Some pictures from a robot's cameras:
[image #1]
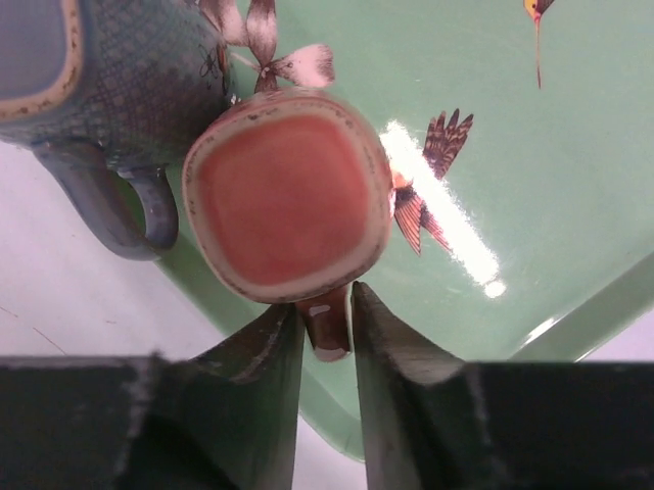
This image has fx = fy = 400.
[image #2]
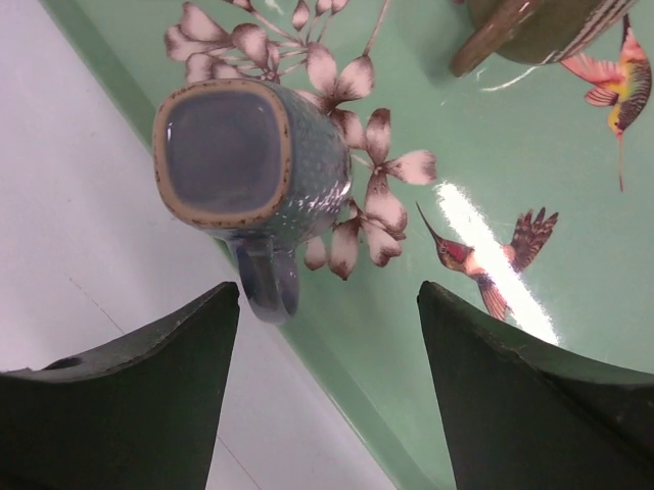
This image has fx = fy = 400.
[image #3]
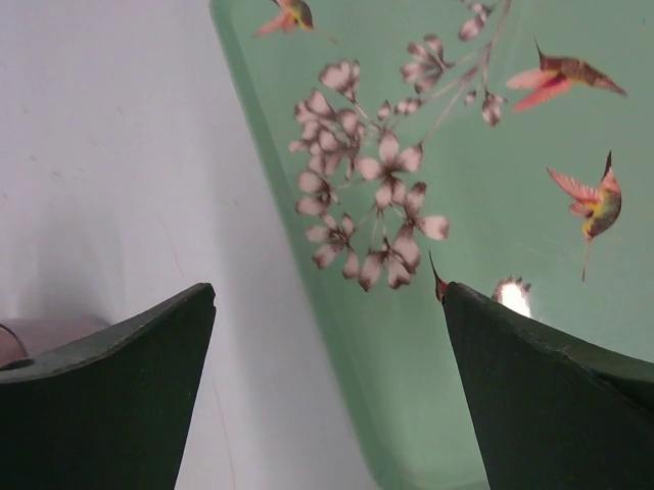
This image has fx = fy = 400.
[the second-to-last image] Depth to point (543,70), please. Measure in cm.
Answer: 18.6
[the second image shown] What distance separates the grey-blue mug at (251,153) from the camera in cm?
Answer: 11.2
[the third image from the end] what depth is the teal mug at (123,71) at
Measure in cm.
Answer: 9.0
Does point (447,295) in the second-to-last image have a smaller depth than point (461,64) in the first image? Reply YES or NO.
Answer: YES
